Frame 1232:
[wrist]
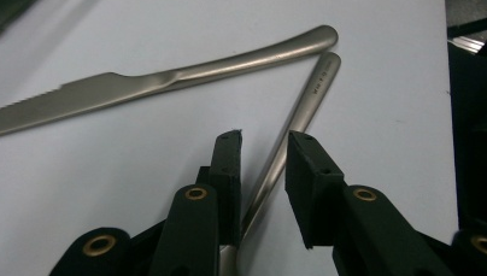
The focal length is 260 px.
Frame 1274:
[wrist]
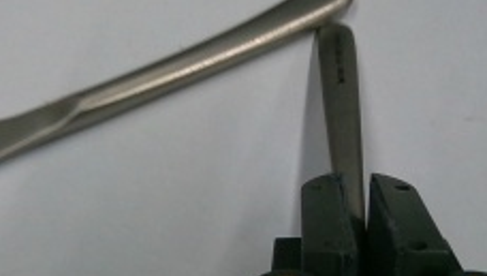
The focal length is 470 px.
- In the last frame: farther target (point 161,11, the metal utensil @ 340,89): point 161,11
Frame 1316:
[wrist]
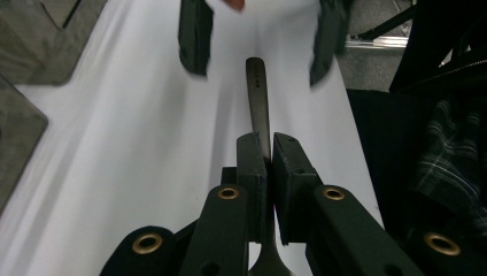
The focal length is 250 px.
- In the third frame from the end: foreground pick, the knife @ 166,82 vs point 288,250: point 288,250
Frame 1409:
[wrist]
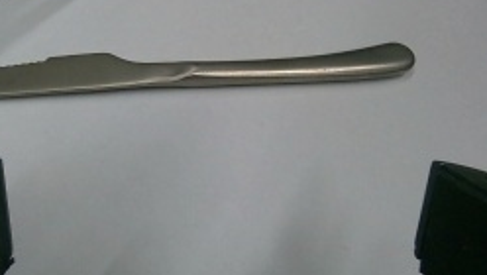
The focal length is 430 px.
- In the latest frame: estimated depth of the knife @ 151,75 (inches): 6.8
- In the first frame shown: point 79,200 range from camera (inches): 4.5
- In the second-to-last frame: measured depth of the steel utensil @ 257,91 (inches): 5.7
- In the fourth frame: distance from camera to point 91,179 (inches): 5.6
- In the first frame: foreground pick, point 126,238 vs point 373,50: point 126,238
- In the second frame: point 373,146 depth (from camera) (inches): 5.8
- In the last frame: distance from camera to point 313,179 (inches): 6.4
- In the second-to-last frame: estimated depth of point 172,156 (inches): 7.7
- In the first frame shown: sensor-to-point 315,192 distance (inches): 2.9
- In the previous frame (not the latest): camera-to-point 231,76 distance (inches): 9.5
